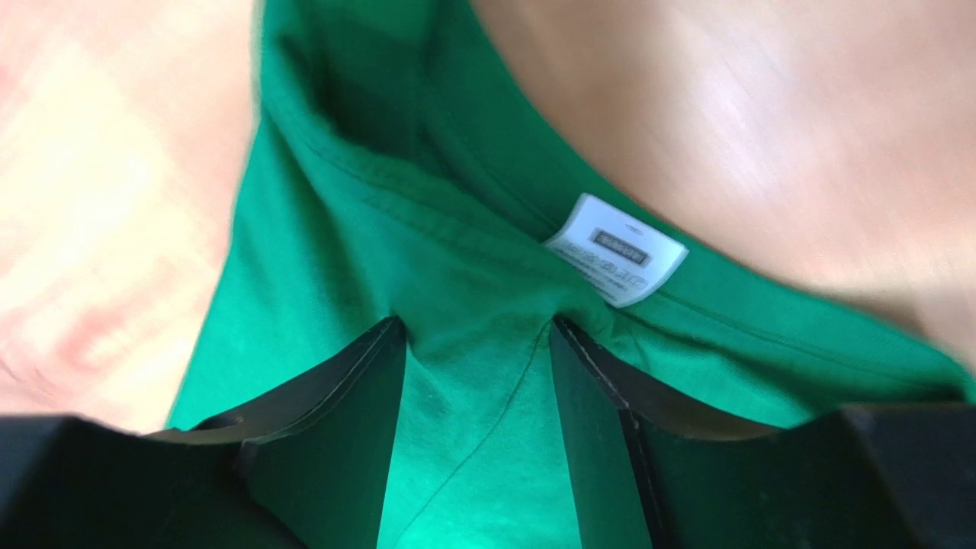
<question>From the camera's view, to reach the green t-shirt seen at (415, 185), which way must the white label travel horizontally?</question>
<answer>left</answer>
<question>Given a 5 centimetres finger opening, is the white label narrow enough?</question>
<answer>yes</answer>
